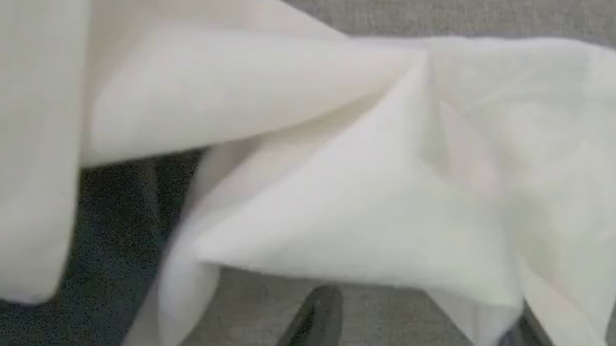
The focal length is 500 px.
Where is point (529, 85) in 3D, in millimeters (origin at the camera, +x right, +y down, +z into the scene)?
(59, -24, 129)

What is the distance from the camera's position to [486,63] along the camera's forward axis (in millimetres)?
130

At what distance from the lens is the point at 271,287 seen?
13.2 centimetres

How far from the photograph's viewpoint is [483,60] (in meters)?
0.130

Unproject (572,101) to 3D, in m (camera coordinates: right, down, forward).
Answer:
(0.071, -0.020, 0.127)

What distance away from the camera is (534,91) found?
12.9 cm

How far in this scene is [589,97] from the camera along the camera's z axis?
127 millimetres

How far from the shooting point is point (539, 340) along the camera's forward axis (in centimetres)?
8.1

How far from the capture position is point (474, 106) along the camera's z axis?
13.0 centimetres

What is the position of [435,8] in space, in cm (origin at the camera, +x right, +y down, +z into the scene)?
(4.1, -5.3, 16.5)

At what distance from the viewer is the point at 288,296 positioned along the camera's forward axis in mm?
131

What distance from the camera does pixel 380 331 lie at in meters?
0.125
